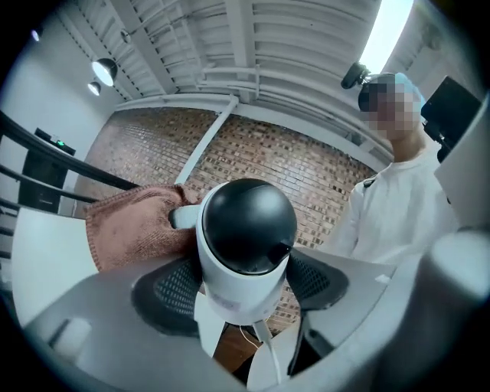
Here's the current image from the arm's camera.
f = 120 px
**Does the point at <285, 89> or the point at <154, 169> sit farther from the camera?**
That's the point at <154, 169>.

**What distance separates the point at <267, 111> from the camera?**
It's roughly 4.6 ft from the lens.

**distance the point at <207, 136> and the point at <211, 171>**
Around 1.4 ft, point to point.

